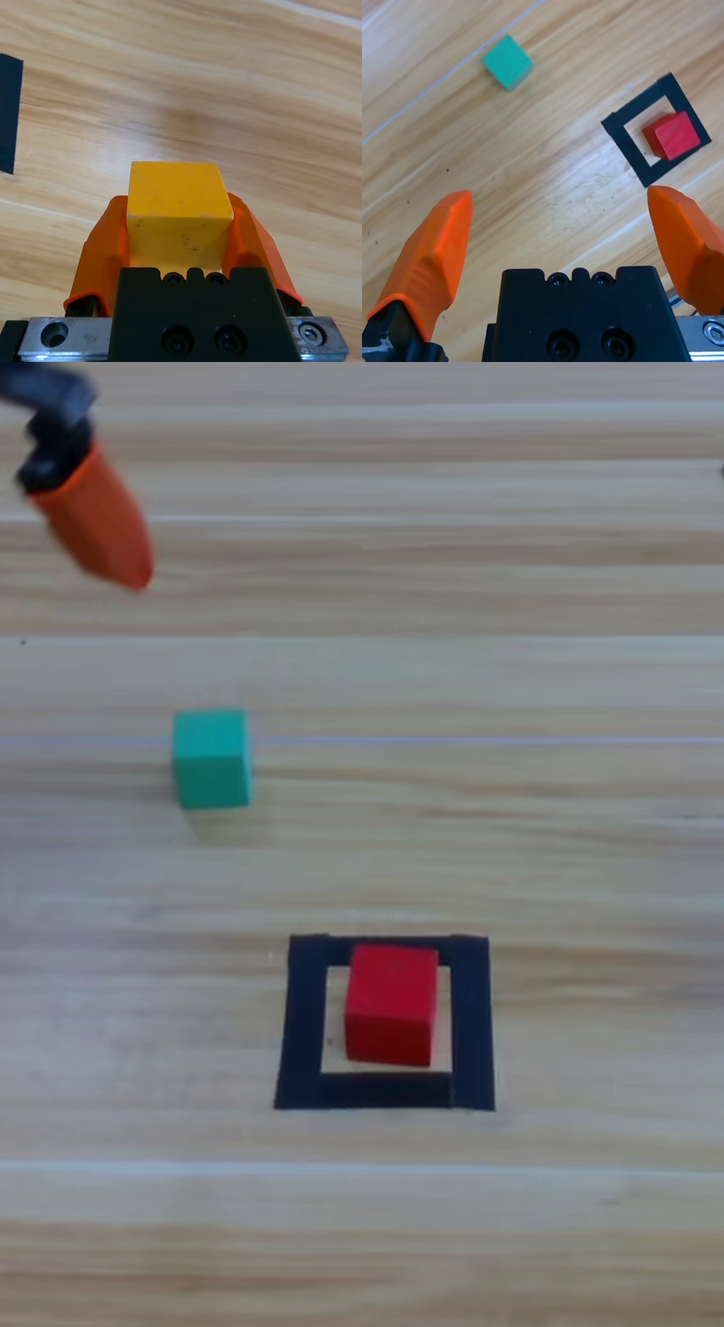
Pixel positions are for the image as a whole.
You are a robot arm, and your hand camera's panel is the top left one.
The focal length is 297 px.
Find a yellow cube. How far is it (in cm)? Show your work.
Position in the image: (178, 204)
Opposite edges: (127, 219), (233, 219)
Apparent size = 233 - 127 = 106 px
True size: about 4.0 cm
Distance from the camera = focal length * true size / apparent size = 297 * 4.0 / 106 = 11.2 cm
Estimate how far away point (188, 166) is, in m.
0.137
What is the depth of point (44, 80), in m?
0.249
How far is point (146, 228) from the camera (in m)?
0.115
